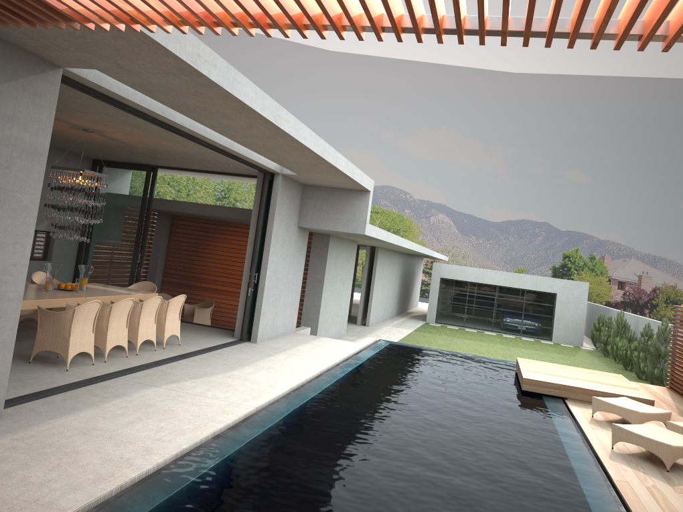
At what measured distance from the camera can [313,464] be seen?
5.41m

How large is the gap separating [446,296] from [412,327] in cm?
409

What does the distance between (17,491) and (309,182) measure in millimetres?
8817

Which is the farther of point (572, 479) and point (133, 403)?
point (133, 403)

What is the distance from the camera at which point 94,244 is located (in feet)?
43.3

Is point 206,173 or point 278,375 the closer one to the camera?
point 278,375

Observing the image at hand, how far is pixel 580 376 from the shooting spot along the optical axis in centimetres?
1102

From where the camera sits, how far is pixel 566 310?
2618 centimetres

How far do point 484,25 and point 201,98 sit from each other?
384 cm

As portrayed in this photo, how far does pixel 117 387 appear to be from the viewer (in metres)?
7.04

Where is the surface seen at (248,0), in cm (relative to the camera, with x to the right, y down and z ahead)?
(-49, -135, 302)

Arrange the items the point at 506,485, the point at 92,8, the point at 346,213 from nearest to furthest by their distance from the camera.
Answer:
the point at 92,8 → the point at 506,485 → the point at 346,213

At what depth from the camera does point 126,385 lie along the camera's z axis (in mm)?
7153

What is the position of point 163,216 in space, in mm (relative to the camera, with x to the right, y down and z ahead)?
(-4984, -1112, 16558)

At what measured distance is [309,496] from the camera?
15.5 feet

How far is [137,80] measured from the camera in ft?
18.4

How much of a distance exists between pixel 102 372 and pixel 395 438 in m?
3.72

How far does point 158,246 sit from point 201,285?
1.62 metres

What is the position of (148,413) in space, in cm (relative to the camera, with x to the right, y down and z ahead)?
(-197, 160, 622)

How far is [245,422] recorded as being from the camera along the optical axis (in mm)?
6375

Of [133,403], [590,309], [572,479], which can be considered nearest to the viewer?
[572,479]

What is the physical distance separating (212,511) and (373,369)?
6303mm

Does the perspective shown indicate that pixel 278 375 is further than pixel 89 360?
Yes
